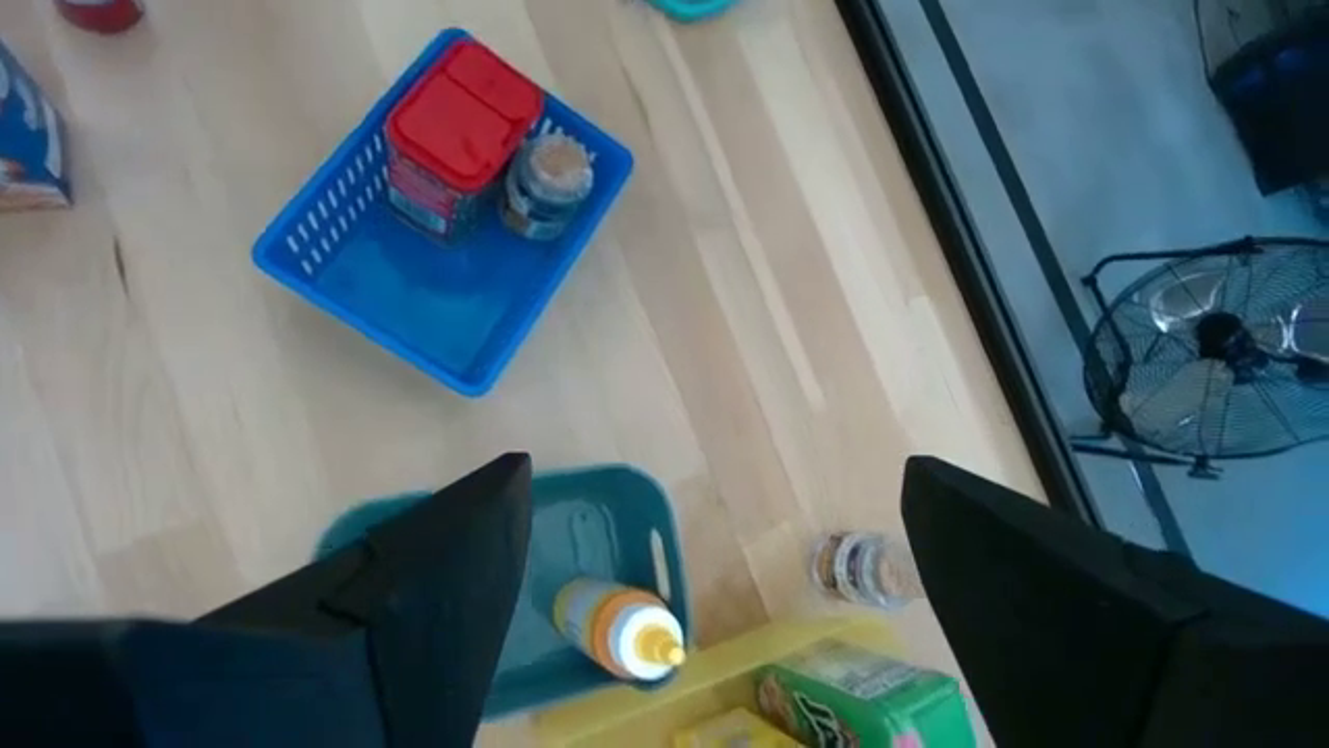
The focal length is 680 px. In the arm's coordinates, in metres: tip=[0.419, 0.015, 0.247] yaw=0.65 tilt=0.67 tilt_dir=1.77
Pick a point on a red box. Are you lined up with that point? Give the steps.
Red box: pixel (464, 115)
Spot straight below the gripper: (515, 519)
Gap right in the image ≈ -0.043 m
Gap up in the image ≈ 0.170 m
Image right, in the arm's axes = (cos(yaw), sin(yaw)) = (cos(0.65), sin(0.65)) = (0.796, 0.605)
Image up, in the arm's axes = (-sin(yaw), cos(yaw)) = (-0.605, 0.796)
Move = gap right * image right + gap up * image up = -0.043 * (0.796, 0.605) + 0.170 * (-0.605, 0.796) = (-0.137, 0.109) m
Target = tip + move = (0.419, 0.015) + (-0.137, 0.109) = (0.282, 0.124) m
Length of the move = sqrt((-0.137)^2 + 0.109^2) = 0.175 m
Lined up (within 0.02 m)? 0.175 >= 0.02, so no
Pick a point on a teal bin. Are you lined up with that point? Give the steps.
Teal bin: pixel (603, 516)
Spot straight below the gripper: (515, 519)
Gap right in the image ≈ 0.046 m
Gap up in the image ≈ 0.003 m
Image right, in the arm's axes = (cos(yaw), sin(yaw)) = (cos(0.65), sin(0.65)) = (0.796, 0.605)
Image up, in the arm's axes = (-sin(yaw), cos(yaw)) = (-0.605, 0.796)
Move = gap right * image right + gap up * image up = 0.046 * (0.796, 0.605) + 0.003 * (-0.605, 0.796) = (0.035, 0.030) m
Target = tip + move = (0.419, 0.015) + (0.035, 0.030) = (0.454, 0.045) m
Length of the move = sqrt(0.035^2 + 0.030^2) = 0.046 m
Lined up (within 0.02 m)? 0.046 >= 0.02, so no
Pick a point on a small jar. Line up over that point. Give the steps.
Small jar: pixel (551, 175)
Spot straight below the gripper: (515, 519)
Gap right in the image ≈ -0.001 m
Gap up in the image ≈ 0.161 m
Image right, in the arm's axes = (cos(yaw), sin(yaw)) = (cos(0.65), sin(0.65)) = (0.796, 0.605)
Image up, in the arm's axes = (-sin(yaw), cos(yaw)) = (-0.605, 0.796)
Move = gap right * image right + gap up * image up = -0.001 * (0.796, 0.605) + 0.161 * (-0.605, 0.796) = (-0.098, 0.128) m
Target = tip + move = (0.419, 0.015) + (-0.098, 0.128) = (0.321, 0.143) m
Length of the move = sqrt((-0.098)^2 + 0.128^2) = 0.161 m
Lined up before the move (within 0.02 m)? 0.161 >= 0.02, so no
